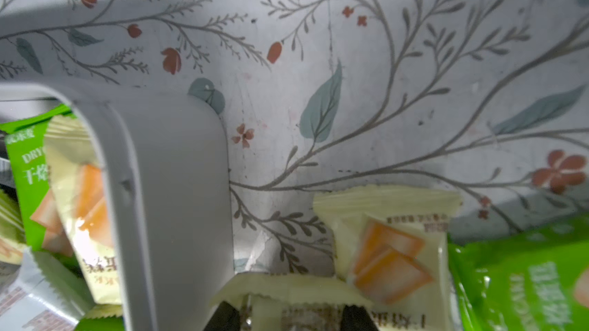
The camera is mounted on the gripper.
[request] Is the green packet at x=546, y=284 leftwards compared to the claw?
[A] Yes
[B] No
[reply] B
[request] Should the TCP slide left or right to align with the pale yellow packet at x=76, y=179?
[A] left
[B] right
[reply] A
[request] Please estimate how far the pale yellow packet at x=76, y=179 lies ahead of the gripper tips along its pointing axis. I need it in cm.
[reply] 1.1 centimetres
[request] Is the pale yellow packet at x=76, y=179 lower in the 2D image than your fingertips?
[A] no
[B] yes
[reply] A
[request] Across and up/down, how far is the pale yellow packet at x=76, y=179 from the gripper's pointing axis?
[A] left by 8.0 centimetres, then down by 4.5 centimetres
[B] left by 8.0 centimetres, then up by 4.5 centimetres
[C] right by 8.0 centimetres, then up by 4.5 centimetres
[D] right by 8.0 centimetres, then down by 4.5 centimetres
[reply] B
